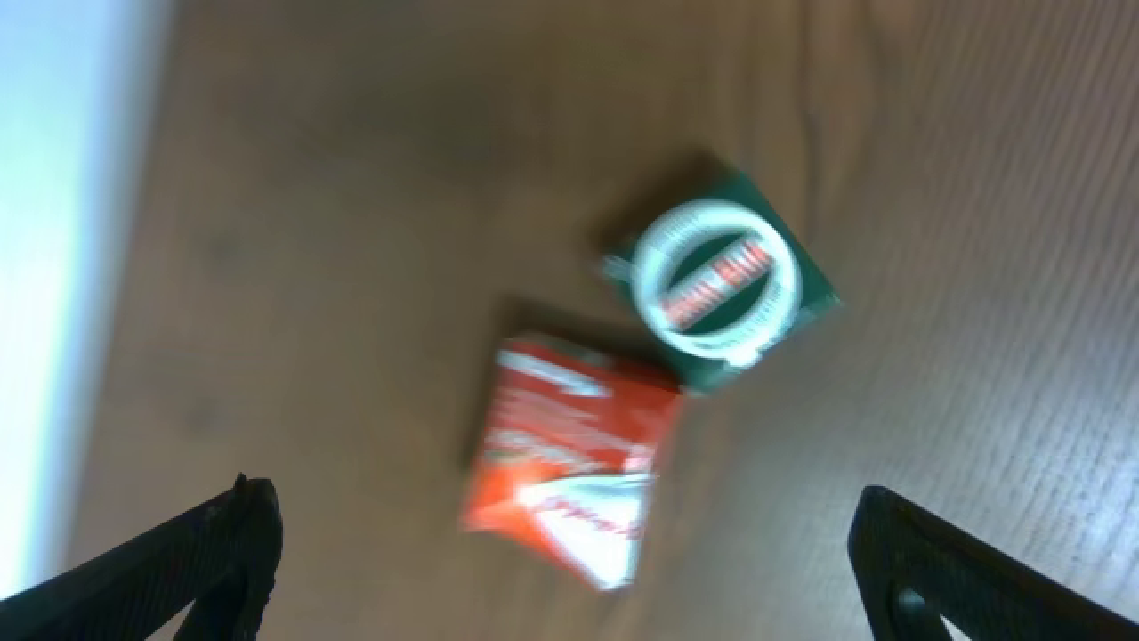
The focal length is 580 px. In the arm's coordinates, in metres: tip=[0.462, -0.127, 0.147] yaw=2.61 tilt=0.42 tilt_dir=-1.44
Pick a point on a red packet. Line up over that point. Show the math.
Red packet: pixel (570, 458)
Going straight down, the gripper lands at: (656, 376)
Error right in the picture ≈ -0.031 m
Error up in the picture ≈ -0.032 m
Picture right, in the arm's axes = (cos(yaw), sin(yaw)) = (cos(2.61), sin(2.61)) = (-0.862, 0.507)
Picture up, in the arm's axes = (-sin(yaw), cos(yaw)) = (-0.507, -0.862)
Move = error right × picture right + error up × picture up = -0.031 × (-0.862, 0.507) + (-0.032) × (-0.507, -0.862) = (0.043, 0.012) m
Target = tip + move = (0.462, -0.127) + (0.043, 0.012) = (0.505, -0.115) m
Length of the move = √(0.043² + 0.012²) = 0.045 m
Lined up already (within 0.02 m)? 0.045 ≥ 0.02, so no
